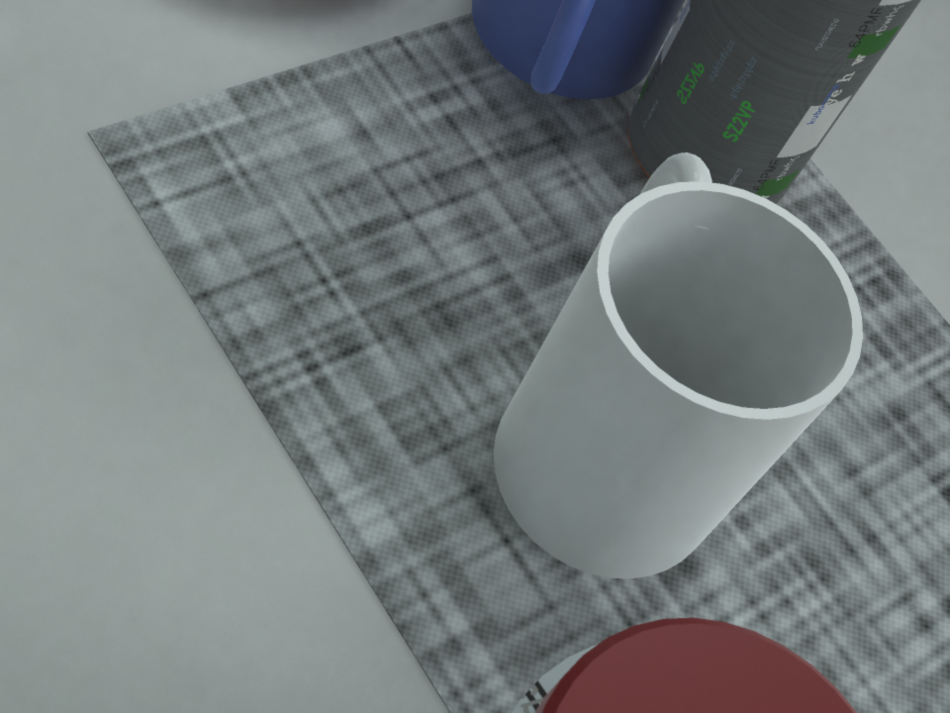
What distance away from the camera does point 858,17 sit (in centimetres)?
44.8

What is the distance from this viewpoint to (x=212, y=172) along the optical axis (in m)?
0.49

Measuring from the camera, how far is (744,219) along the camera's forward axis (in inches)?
16.14

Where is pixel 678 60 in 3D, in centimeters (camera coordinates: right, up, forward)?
(7.0, 10.1, 50.0)

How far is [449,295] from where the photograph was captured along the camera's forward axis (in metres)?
0.49

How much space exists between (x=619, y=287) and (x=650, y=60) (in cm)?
15.0

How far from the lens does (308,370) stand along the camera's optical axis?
45.8 centimetres

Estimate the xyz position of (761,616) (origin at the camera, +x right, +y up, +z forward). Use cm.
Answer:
(8.9, -8.1, 45.4)

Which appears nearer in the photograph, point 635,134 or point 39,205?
point 39,205

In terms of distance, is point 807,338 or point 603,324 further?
point 807,338

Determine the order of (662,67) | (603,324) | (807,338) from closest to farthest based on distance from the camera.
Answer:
1. (603,324)
2. (807,338)
3. (662,67)

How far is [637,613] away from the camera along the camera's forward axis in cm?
44.3

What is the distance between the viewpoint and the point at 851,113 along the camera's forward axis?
587 millimetres

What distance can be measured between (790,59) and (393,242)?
0.467 feet

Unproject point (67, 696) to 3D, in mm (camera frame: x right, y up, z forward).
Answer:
(-108, -90, 388)

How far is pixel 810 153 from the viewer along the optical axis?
0.52m

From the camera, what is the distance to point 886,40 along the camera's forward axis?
466 millimetres

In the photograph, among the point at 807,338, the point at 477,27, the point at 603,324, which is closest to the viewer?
the point at 603,324

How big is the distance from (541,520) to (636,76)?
199mm

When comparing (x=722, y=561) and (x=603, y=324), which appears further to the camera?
(x=722, y=561)

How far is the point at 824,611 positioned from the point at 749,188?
152 mm

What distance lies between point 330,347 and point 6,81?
0.471 ft

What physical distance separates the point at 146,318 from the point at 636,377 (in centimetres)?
16.7
